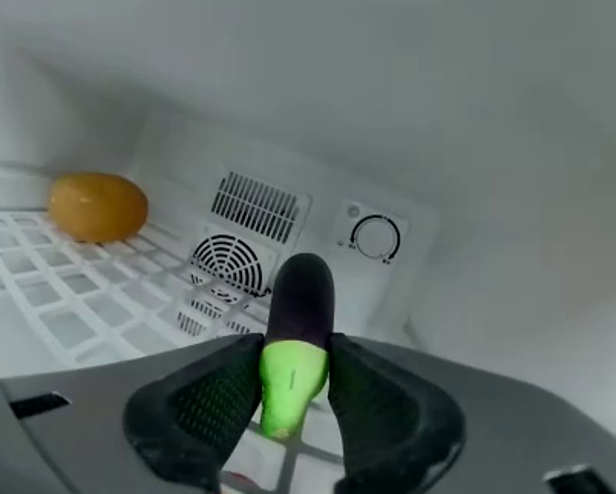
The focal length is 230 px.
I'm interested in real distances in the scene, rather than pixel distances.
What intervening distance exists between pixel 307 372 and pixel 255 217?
159mm

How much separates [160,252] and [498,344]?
26.7 cm

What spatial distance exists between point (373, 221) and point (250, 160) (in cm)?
13.2

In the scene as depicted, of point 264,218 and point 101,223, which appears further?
point 264,218

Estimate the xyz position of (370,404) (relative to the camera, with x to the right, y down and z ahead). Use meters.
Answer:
(0.023, 0.058, 0.078)

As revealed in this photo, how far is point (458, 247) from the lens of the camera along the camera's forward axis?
15.4cm

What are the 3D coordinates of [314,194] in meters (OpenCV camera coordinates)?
(0.007, -0.049, 0.210)

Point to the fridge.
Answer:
[449, 88]

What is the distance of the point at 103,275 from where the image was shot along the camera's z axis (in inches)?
5.18

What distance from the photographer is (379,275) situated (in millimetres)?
211

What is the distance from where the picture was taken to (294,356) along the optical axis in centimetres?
9.7

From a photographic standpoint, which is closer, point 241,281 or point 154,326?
point 154,326

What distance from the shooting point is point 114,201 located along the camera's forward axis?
0.148 m

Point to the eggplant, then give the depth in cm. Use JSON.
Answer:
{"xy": [301, 313], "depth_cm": 11.1}

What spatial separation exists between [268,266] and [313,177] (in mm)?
94

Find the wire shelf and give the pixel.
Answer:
(68, 289)

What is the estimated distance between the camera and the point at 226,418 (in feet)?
0.254

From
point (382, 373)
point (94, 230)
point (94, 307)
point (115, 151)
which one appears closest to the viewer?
point (382, 373)

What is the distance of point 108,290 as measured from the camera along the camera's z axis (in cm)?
12.2

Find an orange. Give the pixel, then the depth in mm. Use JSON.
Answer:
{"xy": [97, 206], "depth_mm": 136}

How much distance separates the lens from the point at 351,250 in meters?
0.212
